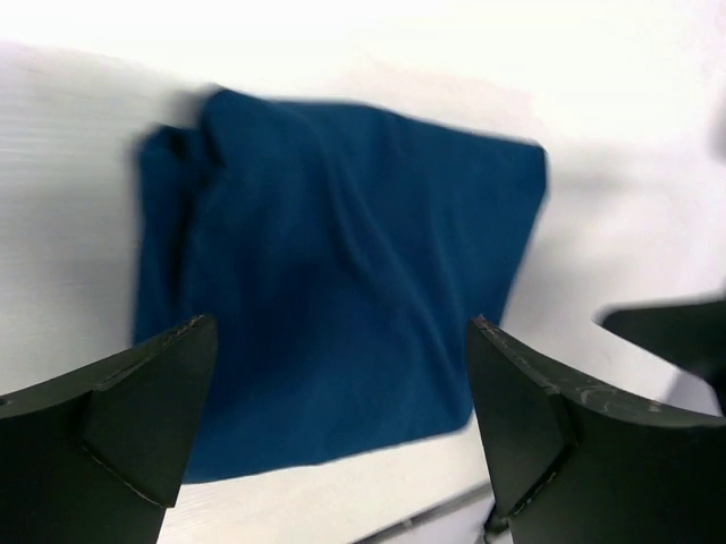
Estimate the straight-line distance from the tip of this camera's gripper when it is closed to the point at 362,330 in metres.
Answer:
0.109

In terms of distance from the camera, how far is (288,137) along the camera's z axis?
7.72 inches

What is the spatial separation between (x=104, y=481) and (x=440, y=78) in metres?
0.234

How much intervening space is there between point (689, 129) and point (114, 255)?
0.456 m

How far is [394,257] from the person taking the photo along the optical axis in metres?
0.244

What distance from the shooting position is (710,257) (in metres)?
0.529

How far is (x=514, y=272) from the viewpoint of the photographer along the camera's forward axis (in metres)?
0.319

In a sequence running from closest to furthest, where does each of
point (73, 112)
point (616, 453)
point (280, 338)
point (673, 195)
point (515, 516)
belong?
point (616, 453) < point (515, 516) < point (73, 112) < point (280, 338) < point (673, 195)

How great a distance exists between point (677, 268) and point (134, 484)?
577 mm

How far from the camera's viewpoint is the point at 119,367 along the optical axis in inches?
3.84

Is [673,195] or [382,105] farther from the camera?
[673,195]

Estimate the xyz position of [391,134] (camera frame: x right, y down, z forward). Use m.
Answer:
(0.020, -0.074, 0.232)

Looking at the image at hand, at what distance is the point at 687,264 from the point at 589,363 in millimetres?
165

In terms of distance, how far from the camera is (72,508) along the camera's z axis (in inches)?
2.97

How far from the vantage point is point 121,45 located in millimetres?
167

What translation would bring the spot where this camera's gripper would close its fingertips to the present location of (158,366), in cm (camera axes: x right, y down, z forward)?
(-4.2, 0.5, -4.3)

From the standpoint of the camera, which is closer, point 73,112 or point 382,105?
point 73,112

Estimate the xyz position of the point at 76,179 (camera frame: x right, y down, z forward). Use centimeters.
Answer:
(-11.3, -3.9, 17.9)

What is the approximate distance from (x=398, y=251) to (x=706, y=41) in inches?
12.21

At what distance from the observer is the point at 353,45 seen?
0.210 metres

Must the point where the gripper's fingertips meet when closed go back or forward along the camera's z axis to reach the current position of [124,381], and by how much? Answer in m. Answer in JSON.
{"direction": "back", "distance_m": 0.058}

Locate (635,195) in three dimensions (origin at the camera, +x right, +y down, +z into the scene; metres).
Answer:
(0.249, -0.071, 0.389)

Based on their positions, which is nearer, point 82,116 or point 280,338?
point 82,116

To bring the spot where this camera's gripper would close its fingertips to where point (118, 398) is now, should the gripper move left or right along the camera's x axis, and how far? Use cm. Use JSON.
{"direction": "left", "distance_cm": 4.2}

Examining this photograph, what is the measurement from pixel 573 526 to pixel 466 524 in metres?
0.518

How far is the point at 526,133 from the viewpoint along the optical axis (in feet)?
0.954

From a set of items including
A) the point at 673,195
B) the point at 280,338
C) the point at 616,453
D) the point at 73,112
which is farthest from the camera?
the point at 673,195
